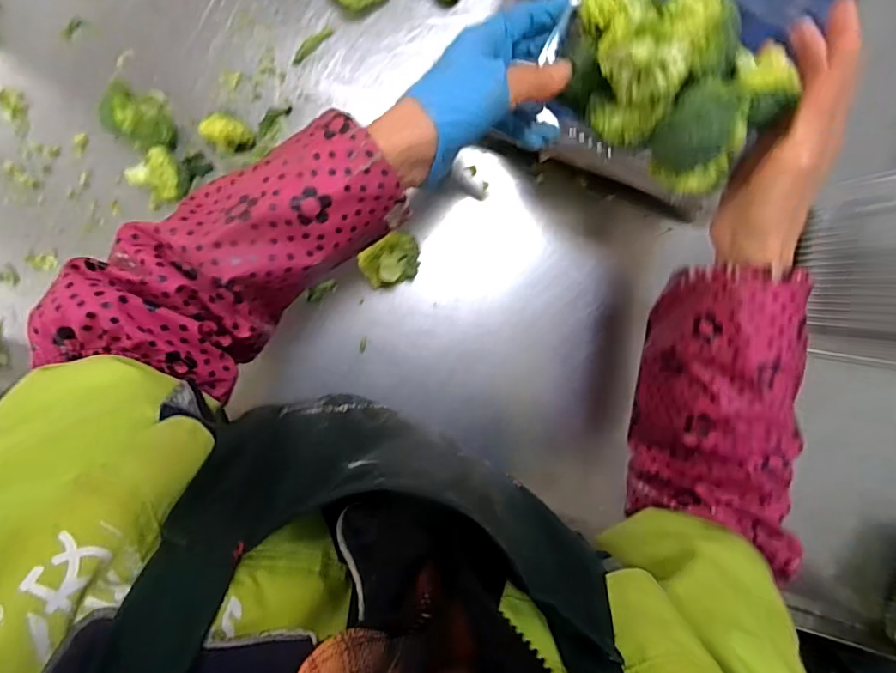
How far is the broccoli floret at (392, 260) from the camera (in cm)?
49.2
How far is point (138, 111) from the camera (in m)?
0.43
